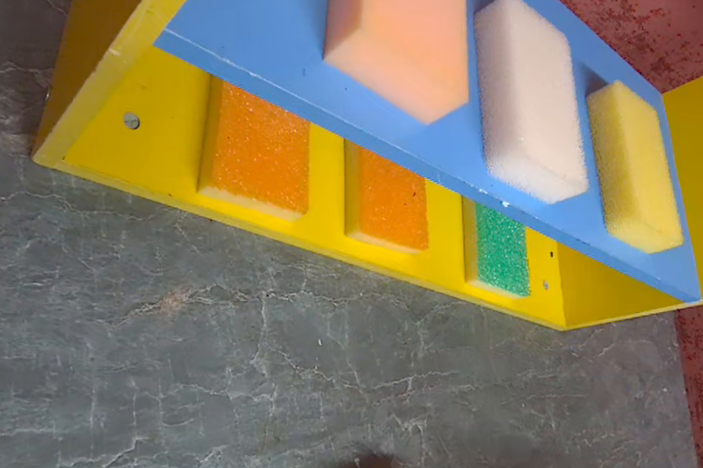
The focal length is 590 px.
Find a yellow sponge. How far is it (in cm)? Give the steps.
Location: (639, 197)
Edge pixels: (614, 83), (649, 252)
Apparent size = √((649 - 614)² + (252 - 83)²) = 173 px
True size ≈ 12.2 cm
Depth = focal length × true size / apparent size = 590 × 12.2 / 173 = 41.6 cm
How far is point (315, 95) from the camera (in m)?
0.27
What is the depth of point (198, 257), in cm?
36.6
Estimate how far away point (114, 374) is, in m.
0.31
